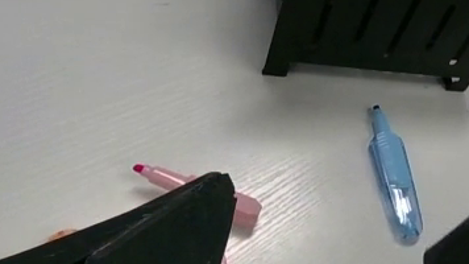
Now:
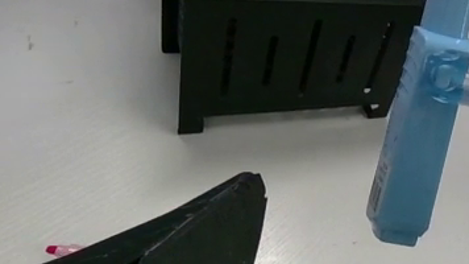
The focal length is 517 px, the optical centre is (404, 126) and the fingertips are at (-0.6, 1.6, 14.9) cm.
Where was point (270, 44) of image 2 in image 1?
[371, 0]
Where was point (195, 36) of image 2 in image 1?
out of view
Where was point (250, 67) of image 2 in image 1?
[346, 21]
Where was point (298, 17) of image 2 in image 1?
out of view
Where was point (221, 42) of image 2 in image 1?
out of view
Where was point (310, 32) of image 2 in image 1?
out of view
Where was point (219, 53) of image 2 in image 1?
[320, 1]
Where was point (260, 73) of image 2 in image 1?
[354, 27]
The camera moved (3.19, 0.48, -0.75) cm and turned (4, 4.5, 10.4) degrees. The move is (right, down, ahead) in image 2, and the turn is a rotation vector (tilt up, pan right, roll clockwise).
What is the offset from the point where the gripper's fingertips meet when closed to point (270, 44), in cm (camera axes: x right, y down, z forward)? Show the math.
Same point in image 1: (371, 0)
Lens distortion: small
Corrected for the turn = (371, 0) rotated by (-4, -4.5, -10.4) degrees = (312, 48)
Disparity in x = 312 - 270 = 42 px
Pixels from centre = 312 - 404 = -92 px
Depth = (focal length · move right - pixels from centre · move ahead) / disparity = (517 · 3.19 - (-92) · (-0.75)) / 42 = (1649.23 - 69) / 42 = 1580.23 / 42 = 37.6 cm
Right of the camera = (x - centre x) · depth / focal length = (270 - 404) · 37.6 / 517 = -9.7 cm
Down from the camera = (y - centre y) · depth / focal length = (44 - 126) · 37.6 / 517 = -6.0 cm
From the fingertips = (right, down, depth) - fingertips = (-9.7, -6.0, 37.6) - (-0.6, 1.6, 14.9) = (-9.1, -7.6, 22.7) cm
Between the fingers? no
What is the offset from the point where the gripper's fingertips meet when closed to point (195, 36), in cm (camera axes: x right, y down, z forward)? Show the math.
Same point in image 1: out of view, so can't triangulate
Depth by eye ≈ 34.4 cm
Right of the camera = (x - centre x) · depth / focal length = (195 - 404) · 34.4 / 517 = -13.9 cm
Down from the camera = (y - centre y) · depth / focal length = (36 - 126) · 34.4 / 517 = -6.0 cm
From the fingertips = (right, down, depth) - fingertips = (-13.9, -6.0, 34.4) - (-0.6, 1.6, 14.9) = (-13.3, -7.6, 19.5) cm
Between the fingers? no
